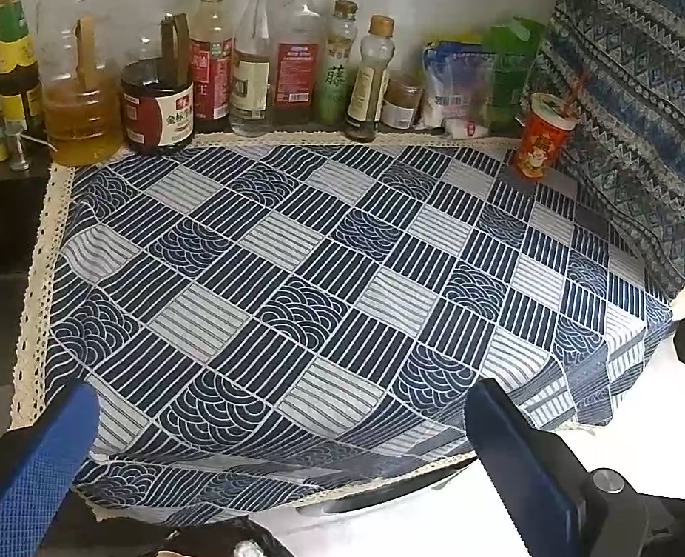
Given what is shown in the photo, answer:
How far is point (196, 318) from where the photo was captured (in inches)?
16.96

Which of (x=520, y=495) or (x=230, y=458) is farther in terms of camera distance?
(x=230, y=458)

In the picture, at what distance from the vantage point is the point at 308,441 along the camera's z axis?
40.8 centimetres

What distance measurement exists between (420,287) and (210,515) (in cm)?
39.3

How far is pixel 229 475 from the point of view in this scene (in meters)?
0.484

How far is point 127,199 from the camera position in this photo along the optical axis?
519 millimetres

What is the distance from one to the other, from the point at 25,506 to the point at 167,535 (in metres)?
0.615

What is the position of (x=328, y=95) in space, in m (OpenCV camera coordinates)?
(-0.017, -0.283, 0.671)

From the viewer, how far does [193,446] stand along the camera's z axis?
36.0cm

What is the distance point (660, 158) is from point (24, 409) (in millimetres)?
850

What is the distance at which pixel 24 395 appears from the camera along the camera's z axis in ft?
1.075

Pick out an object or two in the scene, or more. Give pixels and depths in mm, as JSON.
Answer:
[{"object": "blue patterned cloth", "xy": [320, 281], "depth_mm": 494}, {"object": "orange cup", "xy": [542, 137], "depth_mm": 668}]

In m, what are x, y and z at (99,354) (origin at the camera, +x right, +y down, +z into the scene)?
(-0.220, 0.072, 0.373)

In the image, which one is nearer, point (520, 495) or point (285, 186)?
point (520, 495)

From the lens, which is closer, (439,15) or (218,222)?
(218,222)

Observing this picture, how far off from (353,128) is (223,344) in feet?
1.362

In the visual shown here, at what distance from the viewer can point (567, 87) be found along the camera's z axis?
0.724m

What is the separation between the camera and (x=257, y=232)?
1.715 ft
